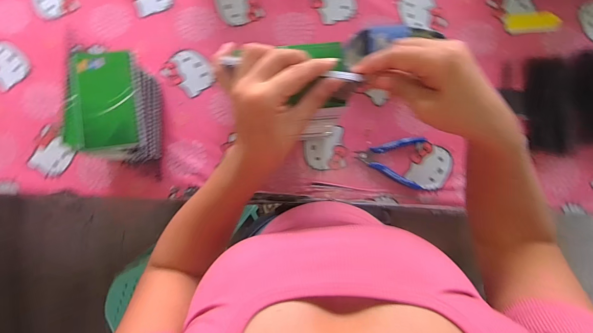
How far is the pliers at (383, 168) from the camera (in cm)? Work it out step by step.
Edge pixels: (356, 152), (425, 190)
Actual size across the view ≈ 13.2 cm
Apparent size = √((425 - 356)² + (190 - 152)²) = 79 px
Focal length ≈ 310 px
Distance from the camera = focal length · actual size / apparent size = 310 · 13.2 / 79 = 51.8 cm
